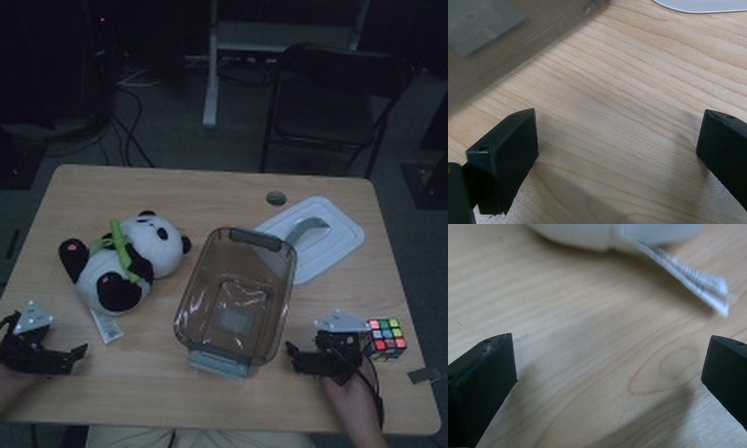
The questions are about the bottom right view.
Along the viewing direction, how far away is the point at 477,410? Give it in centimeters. 6.1 centimeters
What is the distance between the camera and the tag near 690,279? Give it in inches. 5.1 inches
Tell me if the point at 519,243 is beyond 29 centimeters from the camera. No
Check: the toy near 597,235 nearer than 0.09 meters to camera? No
